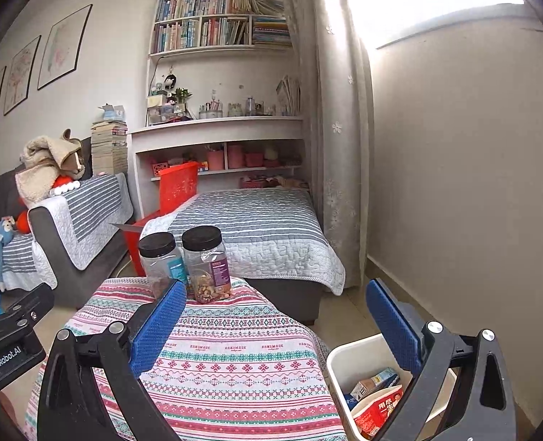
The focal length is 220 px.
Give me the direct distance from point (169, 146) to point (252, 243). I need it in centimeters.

About 73cm.

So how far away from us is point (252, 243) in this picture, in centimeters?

It's about 59cm away.

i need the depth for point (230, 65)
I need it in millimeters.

Depth: 1221mm.

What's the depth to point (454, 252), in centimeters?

It's 51cm away.

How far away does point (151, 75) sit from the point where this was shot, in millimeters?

It's 1026mm away.

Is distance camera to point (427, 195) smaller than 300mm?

nope

